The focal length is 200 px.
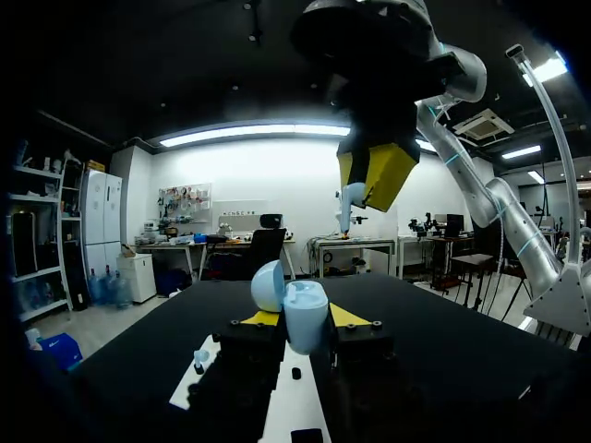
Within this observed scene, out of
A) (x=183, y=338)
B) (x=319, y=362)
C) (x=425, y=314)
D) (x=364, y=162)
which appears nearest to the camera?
(x=364, y=162)

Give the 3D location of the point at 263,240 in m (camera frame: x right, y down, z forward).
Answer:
(-0.478, 0.085, 2.011)

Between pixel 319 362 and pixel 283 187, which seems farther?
pixel 283 187

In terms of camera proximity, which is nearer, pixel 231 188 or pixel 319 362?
pixel 319 362

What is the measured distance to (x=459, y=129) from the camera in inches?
87.30

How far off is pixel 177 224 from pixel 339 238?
2702 mm

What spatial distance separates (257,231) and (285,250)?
784 millimetres

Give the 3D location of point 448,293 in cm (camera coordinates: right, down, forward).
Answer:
(191.7, 84.9, 208.6)

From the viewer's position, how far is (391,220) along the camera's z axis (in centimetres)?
283.2

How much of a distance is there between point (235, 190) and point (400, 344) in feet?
10.393

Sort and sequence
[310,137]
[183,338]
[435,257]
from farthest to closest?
[310,137] > [435,257] > [183,338]

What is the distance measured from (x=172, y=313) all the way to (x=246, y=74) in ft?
10.574

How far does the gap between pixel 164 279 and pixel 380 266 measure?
324.4 centimetres

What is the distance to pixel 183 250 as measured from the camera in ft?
8.769

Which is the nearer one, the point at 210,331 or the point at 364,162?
the point at 364,162

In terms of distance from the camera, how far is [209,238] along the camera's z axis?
235.5 cm

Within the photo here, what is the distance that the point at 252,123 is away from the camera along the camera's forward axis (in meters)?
2.500

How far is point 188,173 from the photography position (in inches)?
113.47

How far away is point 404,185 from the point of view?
3286 mm

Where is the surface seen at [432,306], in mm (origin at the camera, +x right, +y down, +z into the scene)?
(274, 166, 347)

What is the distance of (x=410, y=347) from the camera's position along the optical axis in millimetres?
226

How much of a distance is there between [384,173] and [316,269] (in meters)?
2.578

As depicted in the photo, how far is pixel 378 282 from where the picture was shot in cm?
57.0
